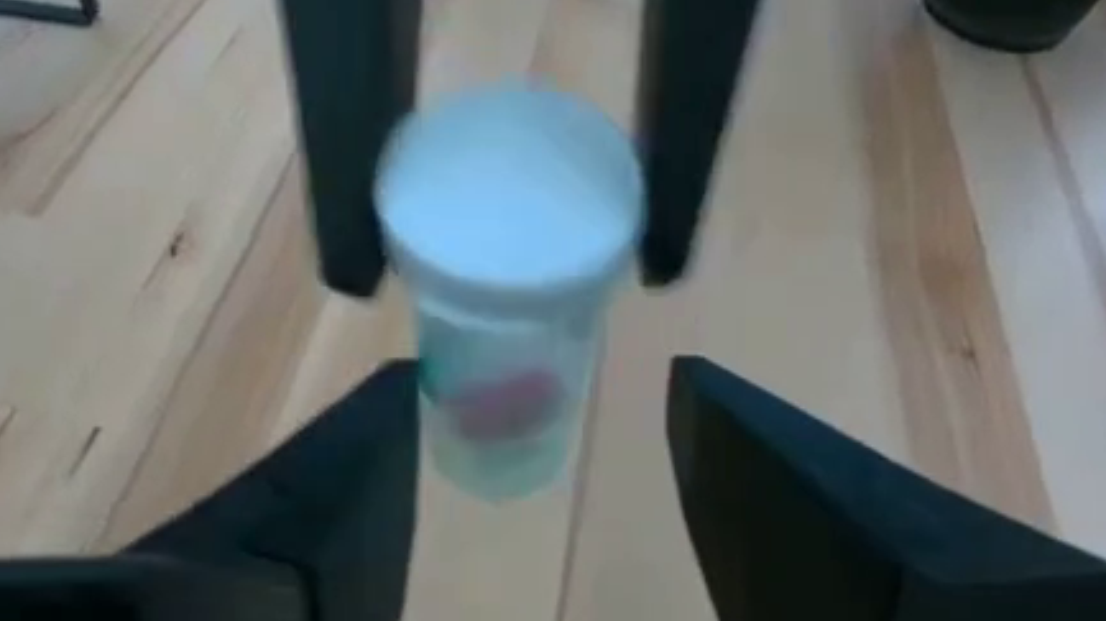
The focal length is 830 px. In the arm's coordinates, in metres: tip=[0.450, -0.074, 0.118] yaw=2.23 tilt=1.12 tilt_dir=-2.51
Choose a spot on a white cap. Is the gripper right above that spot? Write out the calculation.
White cap: at (507, 182)
Spot straight below the gripper: (544, 397)
Error right in the picture ~ -0.009 m
Error up in the picture ~ -0.002 m
Picture right, in the arm's axes = (cos(yaw), sin(yaw)) = (cos(2.23), sin(2.23)) = (-0.612, 0.790)
Picture up, in the arm's axes = (-sin(yaw), cos(yaw)) = (-0.790, -0.612)
Move = error right * picture right + error up * picture up = -0.009 * (-0.612, 0.790) + (-0.002) * (-0.790, -0.612) = (0.007, -0.006) m
New position = tip + move = (0.450, -0.074) + (0.007, -0.006) = (0.457, -0.080) m
Length of the move = sqrt(0.007**2 + (-0.006)**2) = 0.009 m
Lined up (within 0.02 m)? 0.009 < 0.02, so yes
